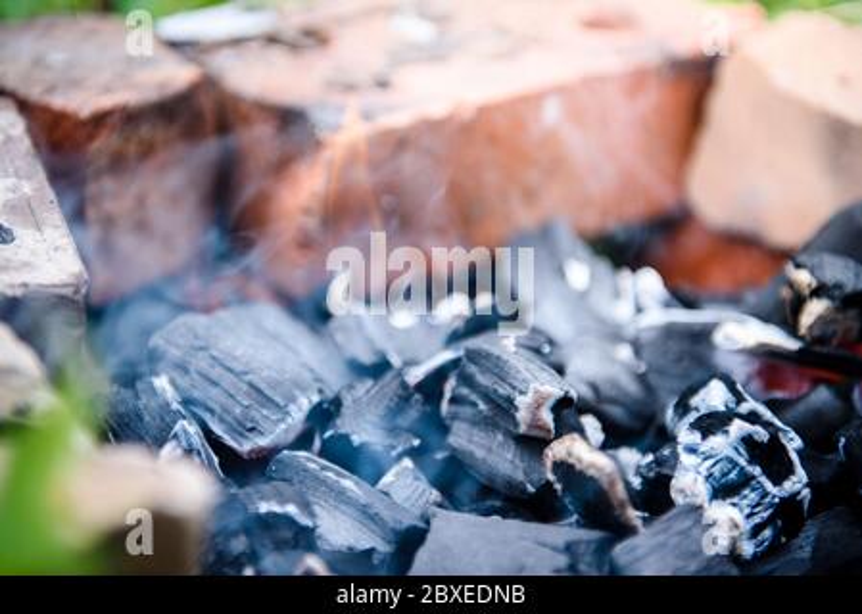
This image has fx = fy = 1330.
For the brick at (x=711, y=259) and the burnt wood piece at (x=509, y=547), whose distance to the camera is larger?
the brick
